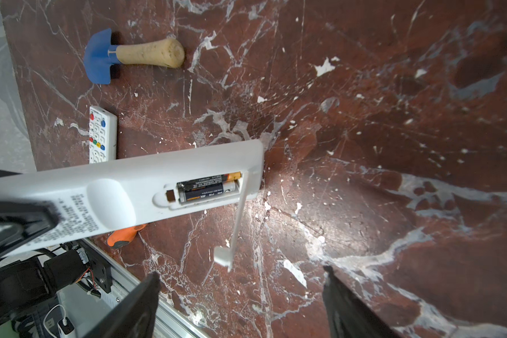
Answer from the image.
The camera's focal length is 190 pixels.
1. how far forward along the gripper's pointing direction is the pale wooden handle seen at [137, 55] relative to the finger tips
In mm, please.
Looks like 168 mm.
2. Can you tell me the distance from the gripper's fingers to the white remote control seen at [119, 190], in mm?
The fingertips are 87 mm from the white remote control seen at [119, 190].
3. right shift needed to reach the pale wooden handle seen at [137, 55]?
nope
